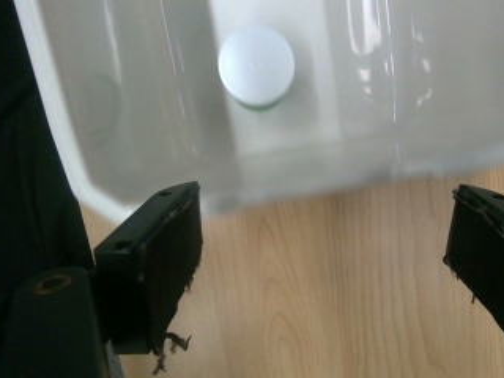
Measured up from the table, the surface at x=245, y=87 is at 2.4 in.
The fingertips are 5.4 in off the table.
